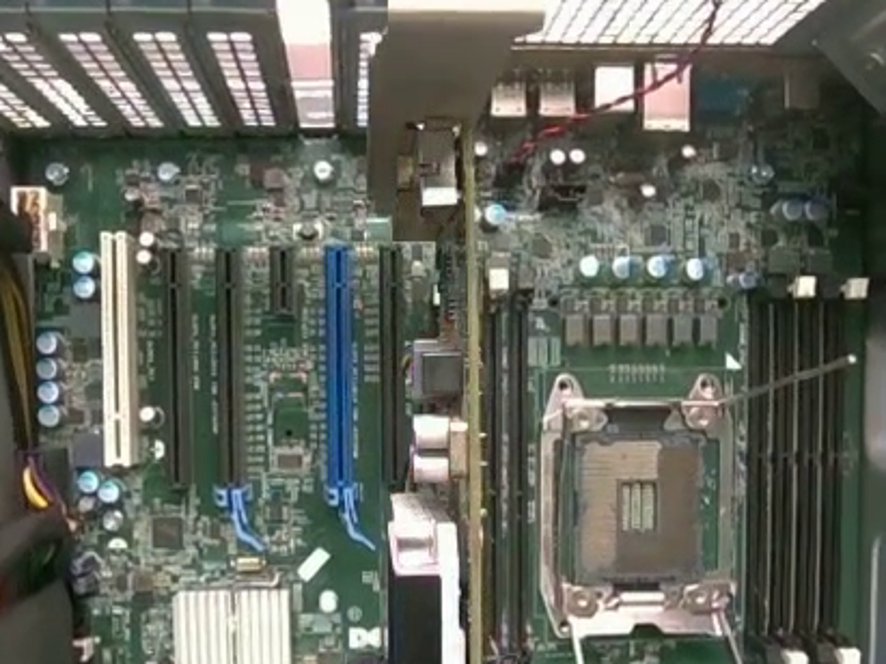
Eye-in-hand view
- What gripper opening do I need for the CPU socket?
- Probably around 7.5 centimeters.
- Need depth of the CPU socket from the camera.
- Roughly 32.9 centimeters.
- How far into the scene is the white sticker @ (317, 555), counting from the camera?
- 32.7 centimeters from the camera.
